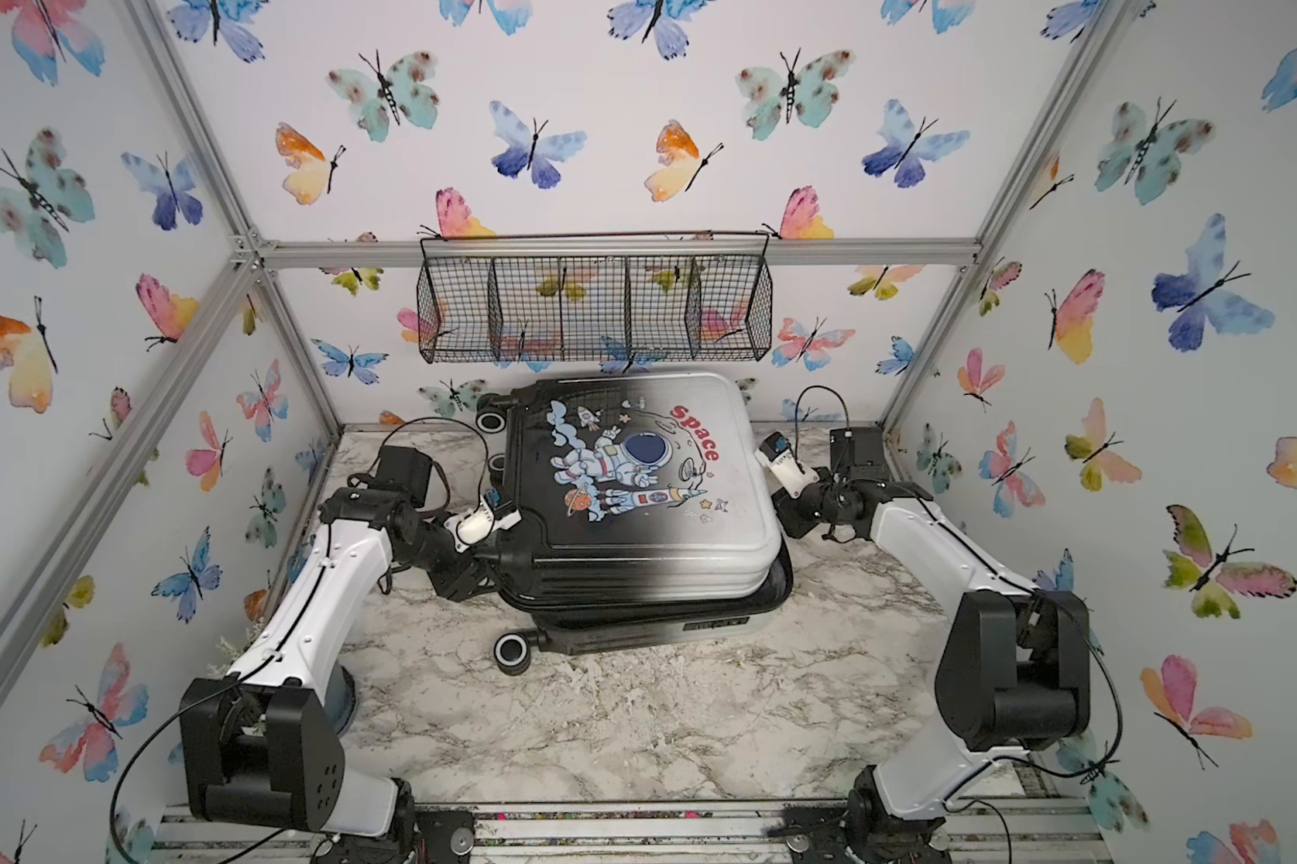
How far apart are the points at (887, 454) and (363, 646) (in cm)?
107.8
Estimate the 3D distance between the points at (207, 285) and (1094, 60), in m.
1.243
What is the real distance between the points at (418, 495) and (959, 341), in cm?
99.4
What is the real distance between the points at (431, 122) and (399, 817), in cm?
90.7
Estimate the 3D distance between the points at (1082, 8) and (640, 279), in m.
0.634
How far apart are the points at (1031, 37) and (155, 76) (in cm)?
112.4
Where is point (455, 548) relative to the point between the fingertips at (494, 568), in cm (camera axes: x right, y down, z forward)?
-3.3, -3.9, -9.6
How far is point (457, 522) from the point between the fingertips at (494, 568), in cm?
12.3
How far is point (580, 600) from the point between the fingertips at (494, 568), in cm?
12.8
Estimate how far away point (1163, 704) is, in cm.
67.1
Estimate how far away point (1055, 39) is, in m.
0.749
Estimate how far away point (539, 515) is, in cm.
79.3
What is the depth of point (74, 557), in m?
0.587
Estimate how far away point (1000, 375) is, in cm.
94.8
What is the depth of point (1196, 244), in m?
0.635
